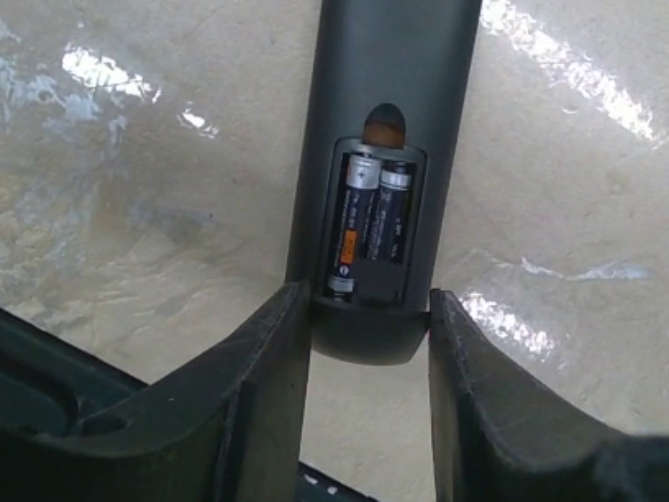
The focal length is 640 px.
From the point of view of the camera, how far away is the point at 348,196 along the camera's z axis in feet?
0.619

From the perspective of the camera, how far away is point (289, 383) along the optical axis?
0.134m

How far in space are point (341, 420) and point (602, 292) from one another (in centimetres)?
10.2

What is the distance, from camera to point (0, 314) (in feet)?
0.734

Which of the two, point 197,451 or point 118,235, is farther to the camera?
point 118,235

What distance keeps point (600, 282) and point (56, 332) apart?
0.607 ft

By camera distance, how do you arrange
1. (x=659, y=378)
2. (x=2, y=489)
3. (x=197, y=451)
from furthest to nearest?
(x=659, y=378)
(x=197, y=451)
(x=2, y=489)

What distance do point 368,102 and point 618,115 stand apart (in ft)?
0.277

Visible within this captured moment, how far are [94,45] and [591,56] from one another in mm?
155

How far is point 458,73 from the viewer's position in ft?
0.596

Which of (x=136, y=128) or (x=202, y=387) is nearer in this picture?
(x=202, y=387)

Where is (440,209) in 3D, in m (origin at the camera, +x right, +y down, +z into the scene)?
(0.033, -0.013, 0.194)

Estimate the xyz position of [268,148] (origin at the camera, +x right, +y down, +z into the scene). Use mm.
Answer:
(-21, -33, 205)

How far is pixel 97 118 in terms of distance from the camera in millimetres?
205

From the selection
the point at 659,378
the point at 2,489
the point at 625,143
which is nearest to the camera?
the point at 2,489

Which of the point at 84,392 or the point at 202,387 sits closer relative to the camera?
the point at 202,387

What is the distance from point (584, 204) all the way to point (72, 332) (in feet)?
0.579

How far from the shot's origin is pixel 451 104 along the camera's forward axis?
18.4 cm

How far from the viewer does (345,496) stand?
24.0 cm

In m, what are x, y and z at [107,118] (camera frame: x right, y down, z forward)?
(-0.070, -0.041, 0.204)

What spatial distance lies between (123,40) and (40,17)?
2.5cm

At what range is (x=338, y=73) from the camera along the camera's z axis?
18.1 centimetres

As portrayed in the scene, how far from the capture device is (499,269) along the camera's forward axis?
0.214m
